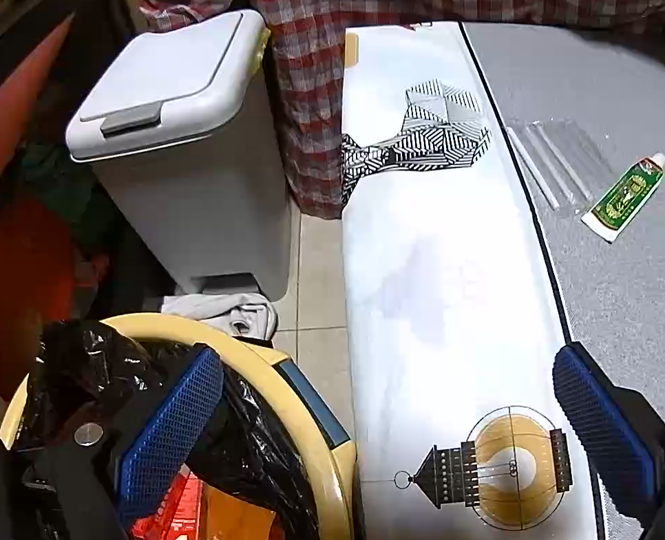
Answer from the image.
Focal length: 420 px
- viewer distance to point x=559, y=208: 10.4 inches
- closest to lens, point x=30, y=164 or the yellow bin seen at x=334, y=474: the yellow bin seen at x=334, y=474
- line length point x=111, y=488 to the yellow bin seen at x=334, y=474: 6.8 inches
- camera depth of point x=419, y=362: 8.9 inches
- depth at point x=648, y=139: 11.6 inches
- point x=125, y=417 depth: 3.2 inches
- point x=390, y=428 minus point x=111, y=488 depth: 5.9 inches
